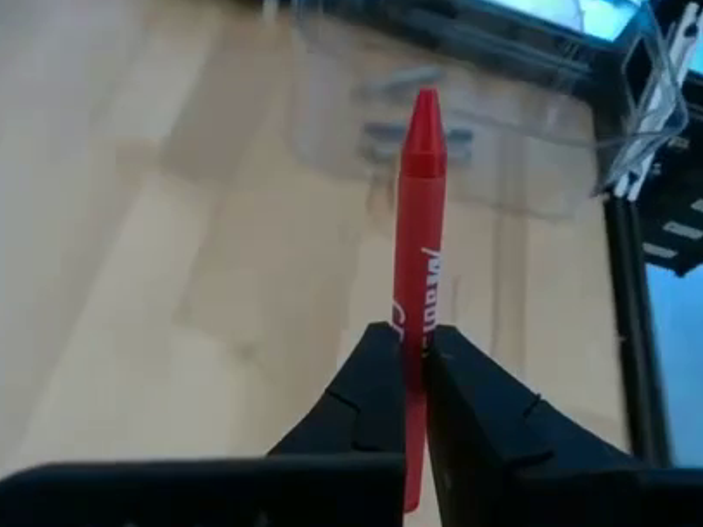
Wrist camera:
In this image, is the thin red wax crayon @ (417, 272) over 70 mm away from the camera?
Yes.
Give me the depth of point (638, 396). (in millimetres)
About 354 mm.
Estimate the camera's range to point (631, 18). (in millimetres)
About 433 mm.
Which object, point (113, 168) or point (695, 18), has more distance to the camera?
Point (695, 18).
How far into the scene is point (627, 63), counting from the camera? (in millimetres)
About 417 mm.
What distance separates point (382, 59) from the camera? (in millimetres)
About 466 mm.
